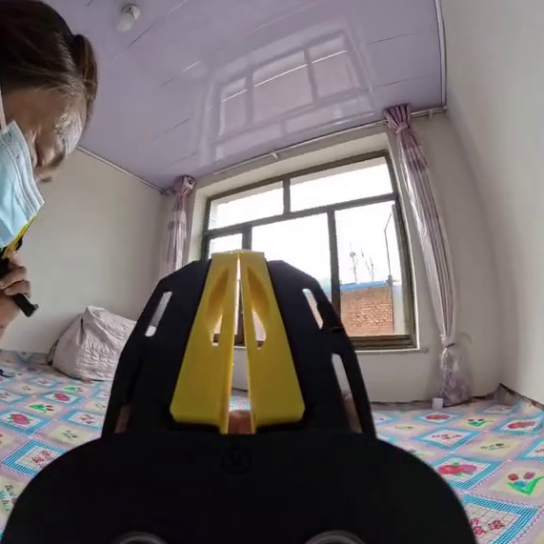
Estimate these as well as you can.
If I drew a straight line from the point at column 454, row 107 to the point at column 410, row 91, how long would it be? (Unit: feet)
Approx. 1.3 ft.
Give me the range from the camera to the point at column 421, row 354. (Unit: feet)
Approx. 6.3 ft.
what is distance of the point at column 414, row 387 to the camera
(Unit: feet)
Approx. 6.2 ft.
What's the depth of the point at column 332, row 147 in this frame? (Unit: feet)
Approx. 7.8 ft.
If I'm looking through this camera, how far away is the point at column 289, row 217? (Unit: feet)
Approx. 9.0 ft.
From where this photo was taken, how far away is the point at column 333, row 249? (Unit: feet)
Approx. 8.1 ft.
